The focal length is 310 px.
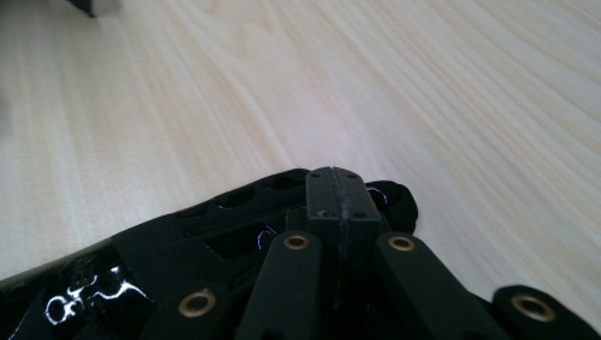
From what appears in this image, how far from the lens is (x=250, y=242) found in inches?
3.58

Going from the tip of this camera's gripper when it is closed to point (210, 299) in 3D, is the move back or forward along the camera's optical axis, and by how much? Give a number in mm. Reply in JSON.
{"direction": "back", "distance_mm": 56}

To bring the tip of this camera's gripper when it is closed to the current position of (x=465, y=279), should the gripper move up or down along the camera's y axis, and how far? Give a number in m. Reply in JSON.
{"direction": "down", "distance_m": 0.033}

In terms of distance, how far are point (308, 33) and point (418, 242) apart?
5.28 inches

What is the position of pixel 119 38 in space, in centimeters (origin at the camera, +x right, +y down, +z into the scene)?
(-10.1, -7.3, 17.1)

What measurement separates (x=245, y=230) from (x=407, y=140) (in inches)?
3.27

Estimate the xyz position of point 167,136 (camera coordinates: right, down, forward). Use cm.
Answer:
(-6.1, -1.5, 14.1)

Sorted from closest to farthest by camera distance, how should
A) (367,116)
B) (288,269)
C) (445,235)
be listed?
(288,269)
(445,235)
(367,116)

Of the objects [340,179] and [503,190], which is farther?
[503,190]

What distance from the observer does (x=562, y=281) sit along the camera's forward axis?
10.9cm

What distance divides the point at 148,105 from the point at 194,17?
63 mm

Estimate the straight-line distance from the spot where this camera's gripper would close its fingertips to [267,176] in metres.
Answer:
0.023

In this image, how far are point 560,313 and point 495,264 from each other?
6.7 centimetres

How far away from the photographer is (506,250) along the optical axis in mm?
114

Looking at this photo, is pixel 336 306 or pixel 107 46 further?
pixel 107 46

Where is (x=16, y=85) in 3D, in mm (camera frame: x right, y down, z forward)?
(-148, -44, 160)

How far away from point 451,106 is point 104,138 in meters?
0.162

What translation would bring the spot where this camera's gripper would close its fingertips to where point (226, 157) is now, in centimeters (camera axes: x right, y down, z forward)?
(-4.1, -1.2, 2.3)

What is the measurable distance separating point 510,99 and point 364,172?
8.0cm

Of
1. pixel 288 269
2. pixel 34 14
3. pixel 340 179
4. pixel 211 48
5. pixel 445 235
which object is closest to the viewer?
pixel 288 269

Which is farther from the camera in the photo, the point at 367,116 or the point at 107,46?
the point at 107,46

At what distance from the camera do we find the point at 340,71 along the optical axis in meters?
0.154

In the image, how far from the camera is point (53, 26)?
0.589 ft

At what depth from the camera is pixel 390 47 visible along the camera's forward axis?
0.160m

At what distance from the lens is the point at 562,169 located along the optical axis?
12.7 centimetres

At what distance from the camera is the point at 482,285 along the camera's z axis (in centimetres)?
10.9

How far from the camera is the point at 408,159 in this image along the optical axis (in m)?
0.132
